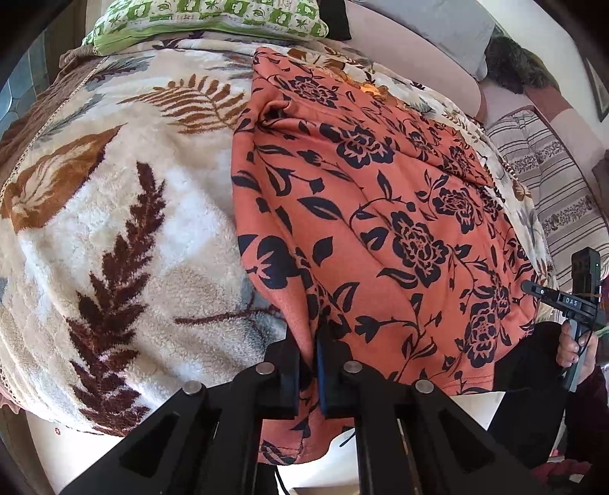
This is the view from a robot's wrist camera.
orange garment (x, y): (380, 213)
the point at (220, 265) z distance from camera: 13.1 cm
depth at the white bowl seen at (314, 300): Not in this picture
